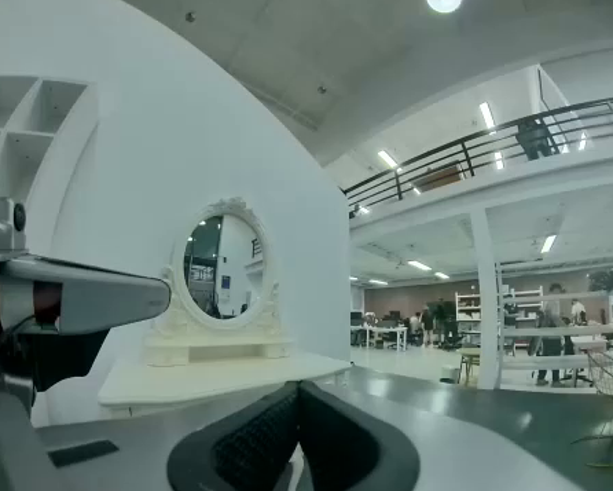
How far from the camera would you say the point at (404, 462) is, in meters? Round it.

about 0.04 meters

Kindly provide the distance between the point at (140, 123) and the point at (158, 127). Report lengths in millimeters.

about 103 millimeters

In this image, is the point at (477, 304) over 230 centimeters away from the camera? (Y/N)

Y

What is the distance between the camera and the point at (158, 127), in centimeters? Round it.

about 95 centimeters

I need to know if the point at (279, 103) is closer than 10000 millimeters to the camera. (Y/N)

Y

